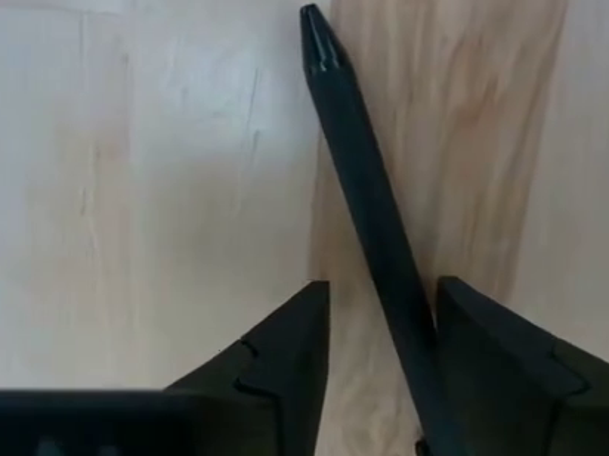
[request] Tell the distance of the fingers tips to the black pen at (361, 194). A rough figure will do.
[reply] 3 cm.
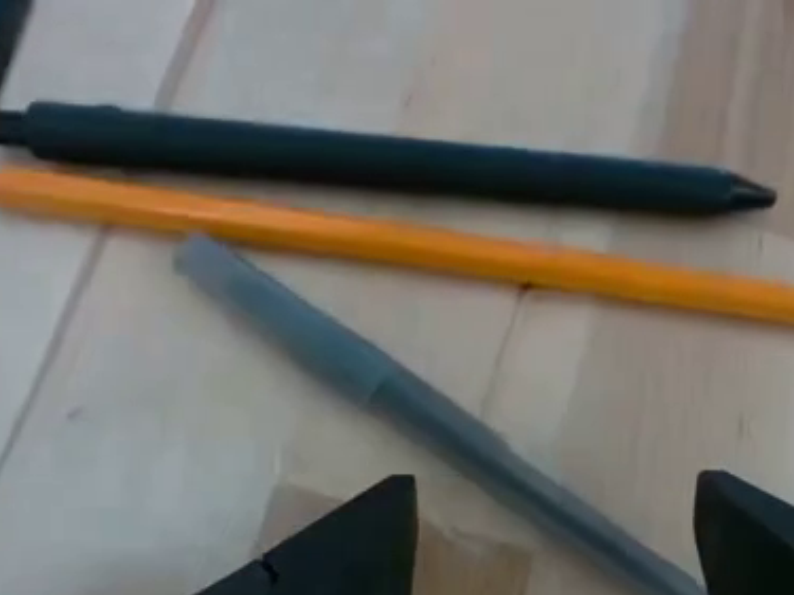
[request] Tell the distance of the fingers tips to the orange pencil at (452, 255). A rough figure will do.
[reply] 5 cm.
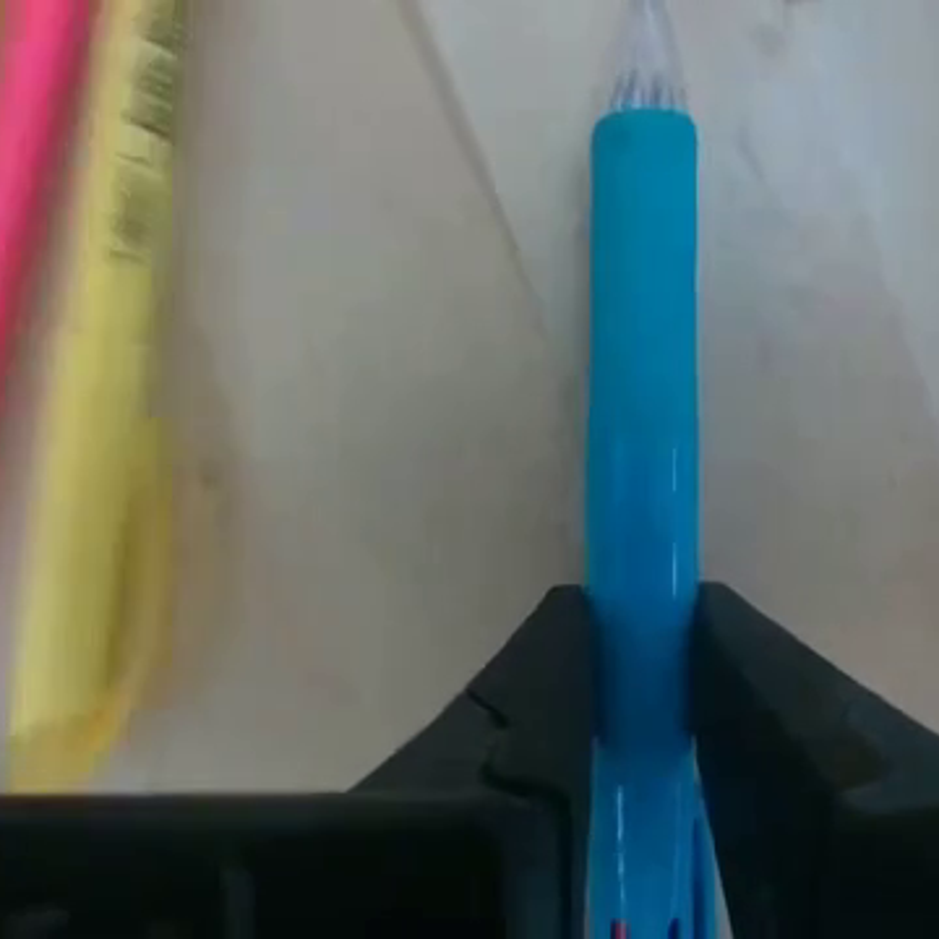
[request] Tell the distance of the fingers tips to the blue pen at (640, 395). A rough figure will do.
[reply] 3 cm.
